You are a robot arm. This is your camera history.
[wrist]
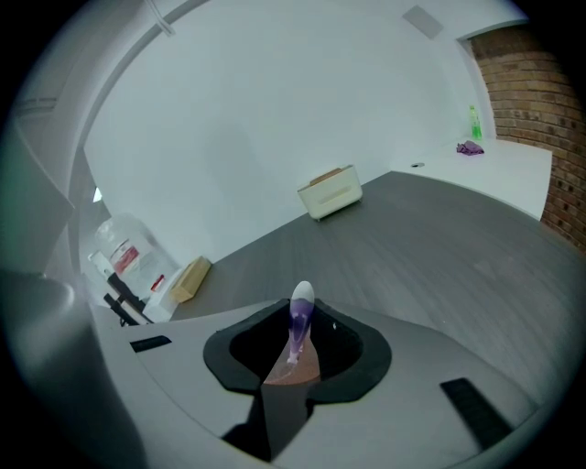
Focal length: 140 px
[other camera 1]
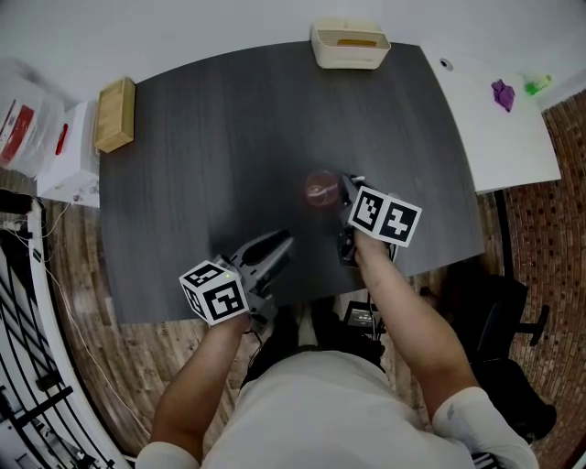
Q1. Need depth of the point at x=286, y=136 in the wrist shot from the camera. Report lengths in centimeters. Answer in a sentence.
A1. The point at x=286, y=136 in the wrist shot has a depth from the camera of 44.7 cm.

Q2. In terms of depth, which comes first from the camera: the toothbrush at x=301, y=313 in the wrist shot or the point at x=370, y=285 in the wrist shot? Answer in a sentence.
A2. Of the toothbrush at x=301, y=313 in the wrist shot and the point at x=370, y=285 in the wrist shot, the lower depth value goes to the toothbrush at x=301, y=313 in the wrist shot.

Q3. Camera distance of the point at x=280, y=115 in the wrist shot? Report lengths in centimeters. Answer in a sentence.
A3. The camera's distance to the point at x=280, y=115 in the wrist shot comes out to 41.1 cm.

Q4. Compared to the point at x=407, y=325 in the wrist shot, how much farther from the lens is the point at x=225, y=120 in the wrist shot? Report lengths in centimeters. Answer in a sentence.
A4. Subtracting the depth of the point at x=407, y=325 in the wrist shot from that of the point at x=225, y=120 in the wrist shot gives 25.8 cm.

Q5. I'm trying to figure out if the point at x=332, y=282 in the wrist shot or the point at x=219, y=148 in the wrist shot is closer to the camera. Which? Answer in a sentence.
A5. Of the point at x=219, y=148 in the wrist shot and the point at x=332, y=282 in the wrist shot, the one nearer the lens is the point at x=332, y=282 in the wrist shot.

